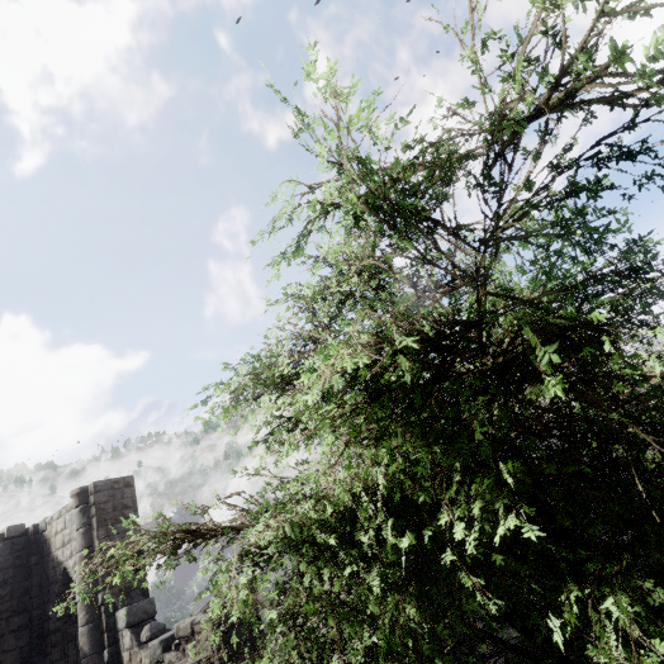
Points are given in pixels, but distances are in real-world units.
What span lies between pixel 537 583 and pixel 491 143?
4267mm

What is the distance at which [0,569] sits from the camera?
14.5m

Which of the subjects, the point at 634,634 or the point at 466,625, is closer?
the point at 634,634

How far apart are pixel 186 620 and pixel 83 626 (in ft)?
14.5

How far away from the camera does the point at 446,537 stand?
3124mm

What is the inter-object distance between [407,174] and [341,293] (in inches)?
127

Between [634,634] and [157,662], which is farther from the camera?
[157,662]

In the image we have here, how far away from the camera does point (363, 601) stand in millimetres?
3319

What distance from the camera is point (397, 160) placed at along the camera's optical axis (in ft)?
6.37

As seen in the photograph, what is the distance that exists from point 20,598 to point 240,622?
10134mm

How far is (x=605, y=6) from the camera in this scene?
1.14 meters

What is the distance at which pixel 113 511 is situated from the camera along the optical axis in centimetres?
1311

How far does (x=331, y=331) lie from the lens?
204 inches

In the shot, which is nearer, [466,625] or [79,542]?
[466,625]

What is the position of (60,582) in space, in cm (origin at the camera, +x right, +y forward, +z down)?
(-888, 1403, 810)

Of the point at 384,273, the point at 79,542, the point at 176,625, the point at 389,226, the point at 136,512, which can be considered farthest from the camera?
the point at 136,512

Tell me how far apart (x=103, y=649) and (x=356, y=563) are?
12.1 meters

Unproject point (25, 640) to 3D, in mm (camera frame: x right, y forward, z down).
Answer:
(-9992, 14166, 10008)

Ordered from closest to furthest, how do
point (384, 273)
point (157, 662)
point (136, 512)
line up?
point (384, 273), point (157, 662), point (136, 512)

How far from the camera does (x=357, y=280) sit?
4288 mm

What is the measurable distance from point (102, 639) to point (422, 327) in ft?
46.2

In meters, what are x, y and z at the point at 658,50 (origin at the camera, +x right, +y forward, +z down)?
(1.47, 1.72, -1.28)

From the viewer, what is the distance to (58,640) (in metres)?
13.7
